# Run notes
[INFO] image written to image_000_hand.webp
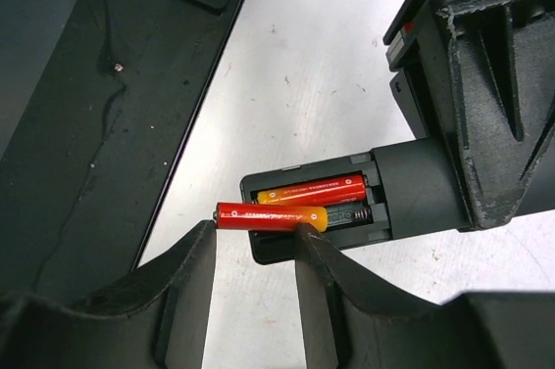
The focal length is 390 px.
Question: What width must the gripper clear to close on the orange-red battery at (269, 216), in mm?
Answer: 10 millimetres or so.

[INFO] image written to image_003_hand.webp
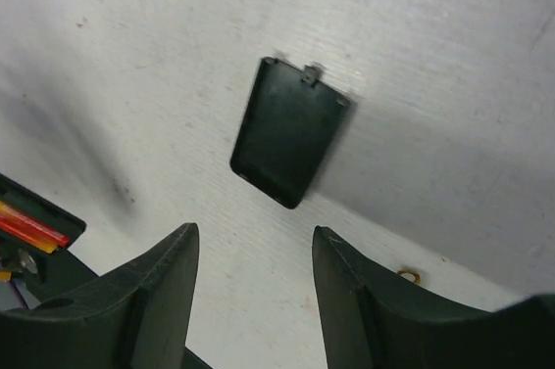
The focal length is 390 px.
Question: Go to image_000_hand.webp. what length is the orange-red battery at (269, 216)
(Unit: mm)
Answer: My estimate is 43 millimetres.

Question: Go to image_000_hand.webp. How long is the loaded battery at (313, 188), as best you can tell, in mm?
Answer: 42 millimetres, roughly.

